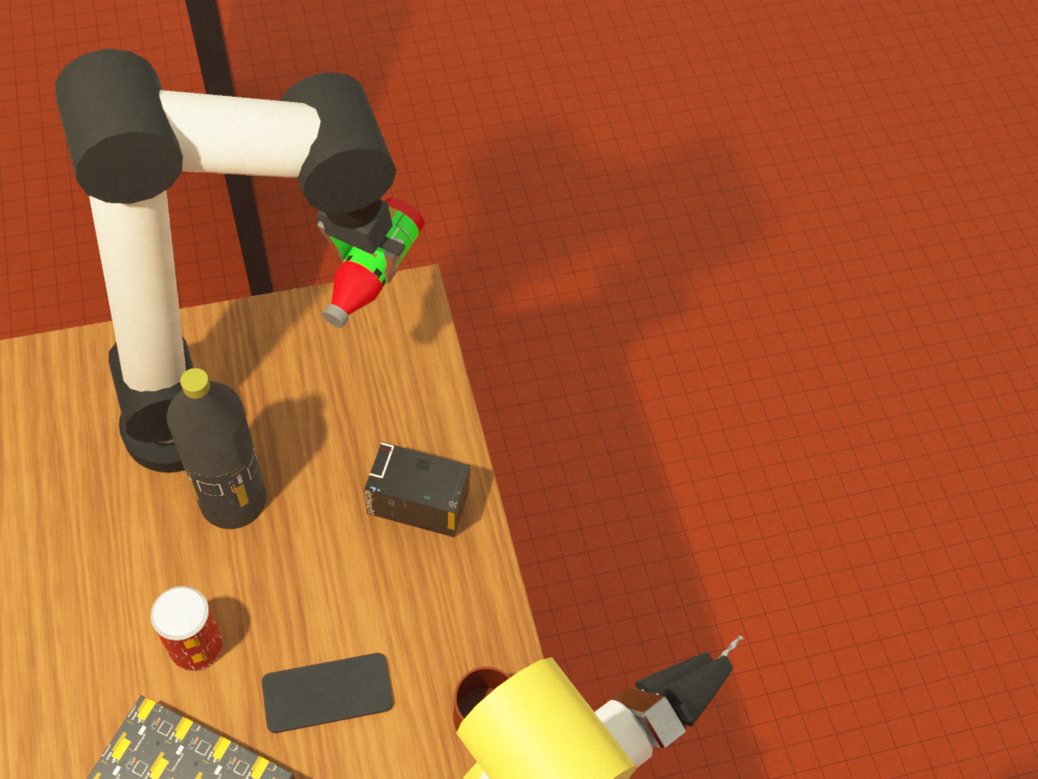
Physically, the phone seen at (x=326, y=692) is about 0.5 feet in length.
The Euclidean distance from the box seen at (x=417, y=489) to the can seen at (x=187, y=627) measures 1.1 feet.
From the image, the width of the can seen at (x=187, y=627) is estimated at 0.2 feet.
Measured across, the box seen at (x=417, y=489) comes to 0.4 feet.
